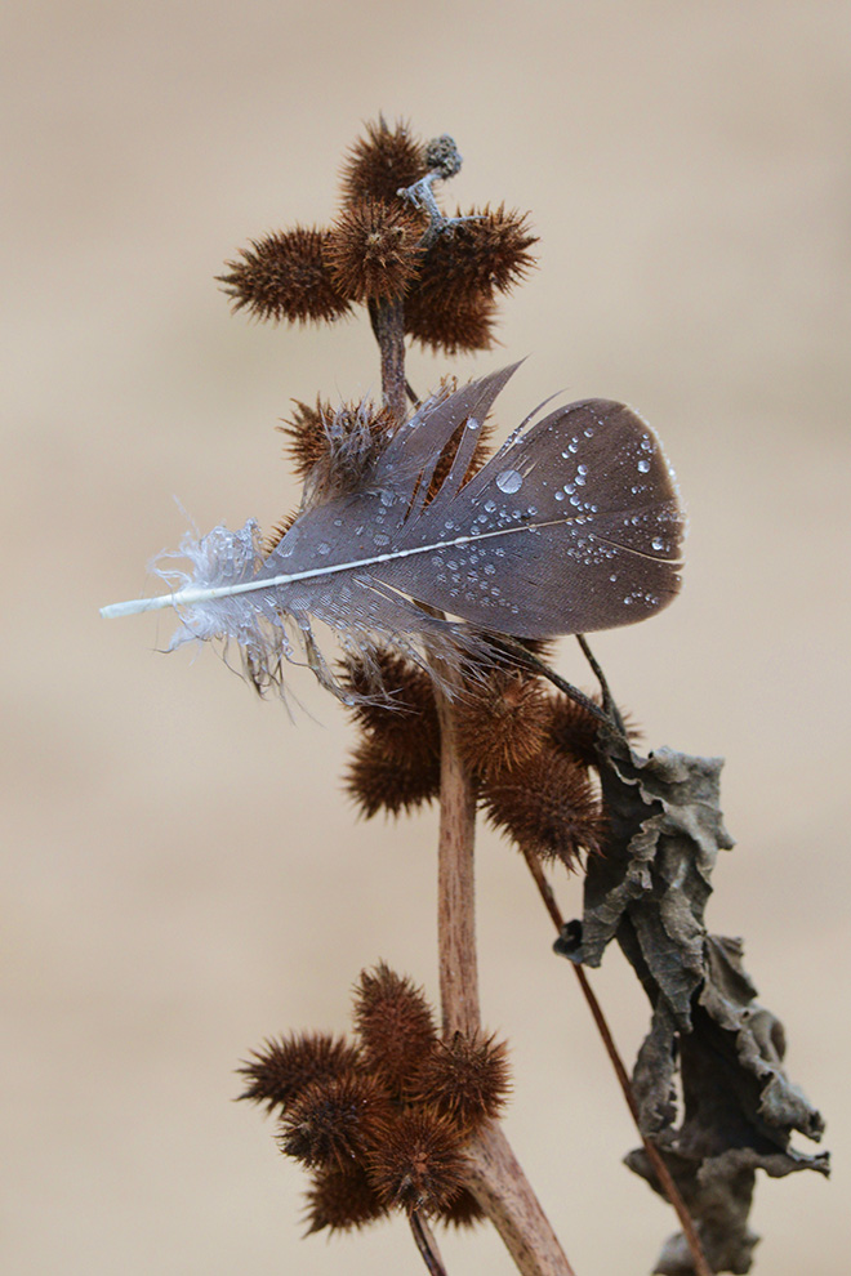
**Tell me the distance between the camera and the brown burr cluster located at column 390, row 249. Report lengths in cm.**
31.2 centimeters

**will need to grip the brown burr cluster located at column 390, row 249, how wide is it
Report lengths in cm.**
5.0 centimeters

